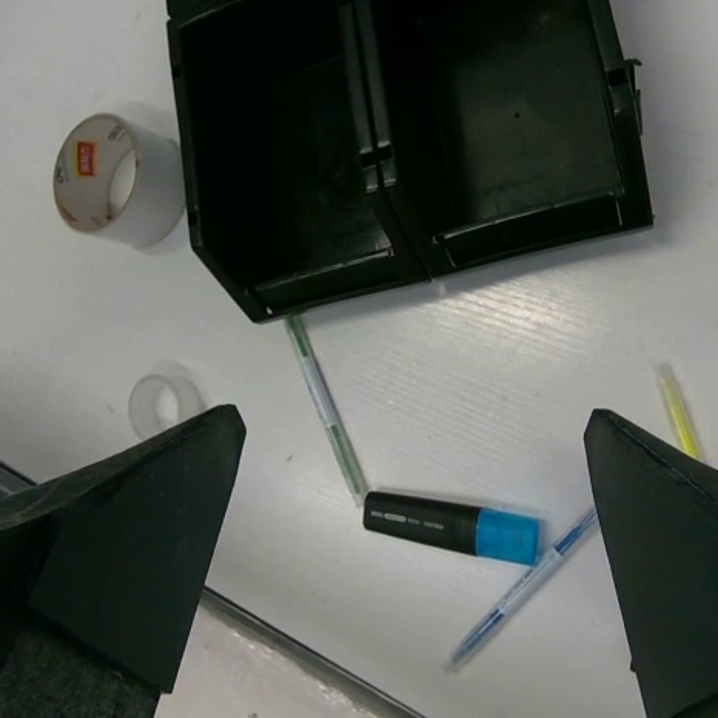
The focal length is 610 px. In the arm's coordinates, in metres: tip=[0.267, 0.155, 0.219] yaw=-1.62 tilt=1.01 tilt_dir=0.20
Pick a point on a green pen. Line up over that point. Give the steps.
Green pen: at (322, 401)
Going straight down, the gripper lands at: (561, 408)
Gap right in the image ≈ -0.150 m
Gap up in the image ≈ 0.004 m
Image right, in the arm's axes = (cos(yaw), sin(yaw)) = (cos(-1.62), sin(-1.62)) = (-0.049, -0.999)
Image up, in the arm's axes = (-sin(yaw), cos(yaw)) = (0.999, -0.049)
Move = gap right × image right + gap up × image up = -0.150 × (-0.049, -0.999) + 0.004 × (0.999, -0.049) = (0.011, 0.150) m
Target = tip + move = (0.267, 0.155) + (0.011, 0.150) = (0.278, 0.305) m
Length of the move = √(0.011² + 0.150²) = 0.150 m
Lined up before the move (within 0.02 m)? 0.150 ≥ 0.02, so no
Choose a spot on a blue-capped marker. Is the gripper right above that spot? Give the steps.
Blue-capped marker: at (479, 532)
Going straight down, the gripper lands at: (561, 408)
Gap right in the image ≈ -0.043 m
Gap up in the image ≈ -0.068 m
Image right, in the arm's axes = (cos(yaw), sin(yaw)) = (cos(-1.62), sin(-1.62)) = (-0.049, -0.999)
Image up, in the arm's axes = (-sin(yaw), cos(yaw)) = (0.999, -0.049)
Move = gap right × image right + gap up × image up = -0.043 × (-0.049, -0.999) + (-0.068) × (0.999, -0.049) = (-0.066, 0.046) m
Target = tip + move = (0.267, 0.155) + (-0.066, 0.046) = (0.201, 0.201) m
Length of the move = √((-0.066)² + 0.046²) = 0.080 m
Lined up (within 0.02 m)? 0.080 ≥ 0.02, so no
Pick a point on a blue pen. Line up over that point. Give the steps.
Blue pen: at (555, 556)
Going straight down, the gripper lands at: (561, 408)
Gap right in the image ≈ -0.004 m
Gap up in the image ≈ -0.080 m
Image right, in the arm's axes = (cos(yaw), sin(yaw)) = (cos(-1.62), sin(-1.62)) = (-0.049, -0.999)
Image up, in the arm's axes = (-sin(yaw), cos(yaw)) = (0.999, -0.049)
Move = gap right × image right + gap up × image up = -0.004 × (-0.049, -0.999) + (-0.080) × (0.999, -0.049) = (-0.080, 0.008) m
Target = tip + move = (0.267, 0.155) + (-0.080, 0.008) = (0.187, 0.163) m
Length of the move = √((-0.080)² + 0.008²) = 0.080 m
Lined up before the move (within 0.02 m)? 0.080 ≥ 0.02, so no
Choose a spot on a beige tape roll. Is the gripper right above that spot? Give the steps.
Beige tape roll: at (97, 154)
Going straight down, the gripper lands at: (561, 408)
Gap right in the image ≈ -0.333 m
Gap up in the image ≈ 0.185 m
Image right, in the arm's axes = (cos(yaw), sin(yaw)) = (cos(-1.62), sin(-1.62)) = (-0.049, -0.999)
Image up, in the arm's axes = (-sin(yaw), cos(yaw)) = (0.999, -0.049)
Move = gap right × image right + gap up × image up = -0.333 × (-0.049, -0.999) + 0.185 × (0.999, -0.049) = (0.201, 0.324) m
Target = tip + move = (0.267, 0.155) + (0.201, 0.324) = (0.468, 0.479) m
Length of the move = √(0.201² + 0.324²) = 0.381 m
Lined up (within 0.02 m)? 0.381 ≥ 0.02, so no
